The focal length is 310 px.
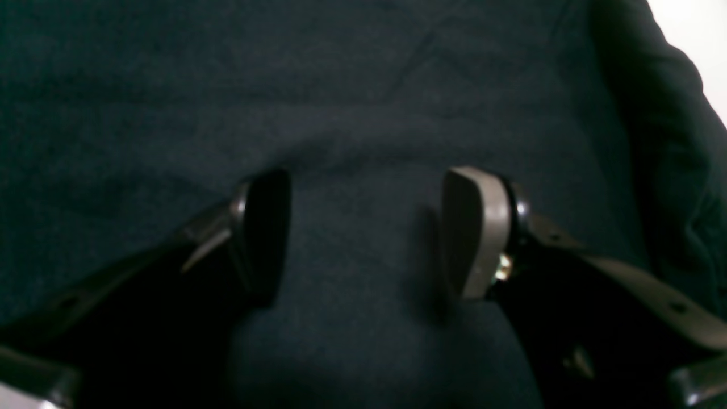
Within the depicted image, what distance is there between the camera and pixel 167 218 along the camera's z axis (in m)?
0.106

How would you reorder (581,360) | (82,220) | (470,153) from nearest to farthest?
(581,360)
(82,220)
(470,153)

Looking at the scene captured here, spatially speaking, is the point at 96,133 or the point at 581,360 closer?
the point at 581,360

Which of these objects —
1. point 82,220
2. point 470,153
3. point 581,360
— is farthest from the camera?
point 470,153

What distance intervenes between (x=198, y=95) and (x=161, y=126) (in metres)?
0.018

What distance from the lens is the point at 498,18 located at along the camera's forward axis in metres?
0.172

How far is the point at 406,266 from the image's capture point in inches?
4.75

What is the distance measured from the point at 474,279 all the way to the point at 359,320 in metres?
0.050

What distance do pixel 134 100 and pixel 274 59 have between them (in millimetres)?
53

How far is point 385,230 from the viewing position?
0.122 meters

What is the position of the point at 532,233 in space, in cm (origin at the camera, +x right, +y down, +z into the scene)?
(3.9, 0.6, 7.4)

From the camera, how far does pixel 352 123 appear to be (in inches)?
4.99

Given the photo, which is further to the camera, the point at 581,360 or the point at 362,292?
the point at 362,292

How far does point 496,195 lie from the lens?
0.250 feet

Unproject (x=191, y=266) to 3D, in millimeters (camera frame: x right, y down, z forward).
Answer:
(-40, 13, 69)

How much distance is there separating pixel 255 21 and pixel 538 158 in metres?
0.142

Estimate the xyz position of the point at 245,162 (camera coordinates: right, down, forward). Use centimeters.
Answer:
(-4.6, -1.7, 11.4)

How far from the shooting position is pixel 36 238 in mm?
96

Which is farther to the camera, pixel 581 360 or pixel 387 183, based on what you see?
pixel 387 183

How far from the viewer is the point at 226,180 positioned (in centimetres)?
11.1

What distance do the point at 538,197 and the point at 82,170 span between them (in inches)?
7.07

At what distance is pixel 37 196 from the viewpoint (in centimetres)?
9.7

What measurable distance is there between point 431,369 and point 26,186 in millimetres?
150
